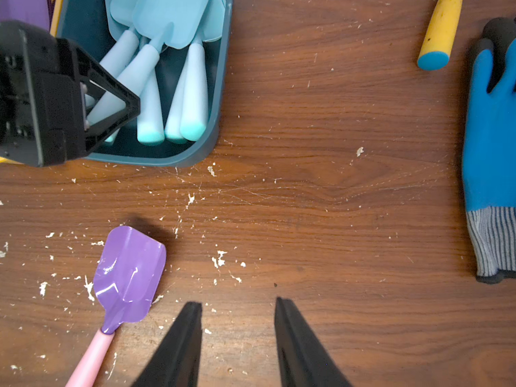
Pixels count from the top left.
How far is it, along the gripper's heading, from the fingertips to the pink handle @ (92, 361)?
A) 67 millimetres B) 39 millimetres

A)

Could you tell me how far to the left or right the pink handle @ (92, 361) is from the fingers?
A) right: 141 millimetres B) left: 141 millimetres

B)

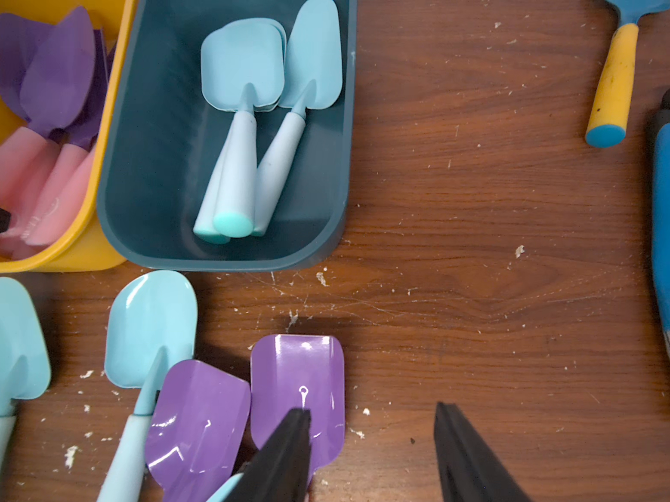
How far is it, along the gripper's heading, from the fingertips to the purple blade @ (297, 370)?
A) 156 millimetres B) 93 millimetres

B)

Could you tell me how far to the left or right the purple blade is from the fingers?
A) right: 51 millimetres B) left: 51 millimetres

B)

